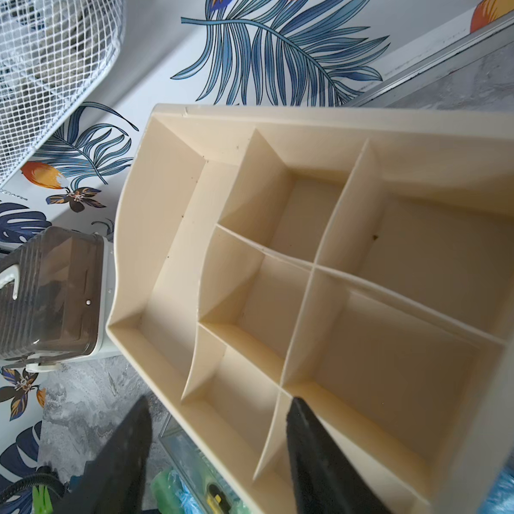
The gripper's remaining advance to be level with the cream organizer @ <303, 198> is 3.9 inches.
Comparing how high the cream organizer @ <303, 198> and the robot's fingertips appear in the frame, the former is higher.
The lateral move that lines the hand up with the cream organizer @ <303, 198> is 1.8 inches to the right.
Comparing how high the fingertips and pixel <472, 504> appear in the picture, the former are higher.
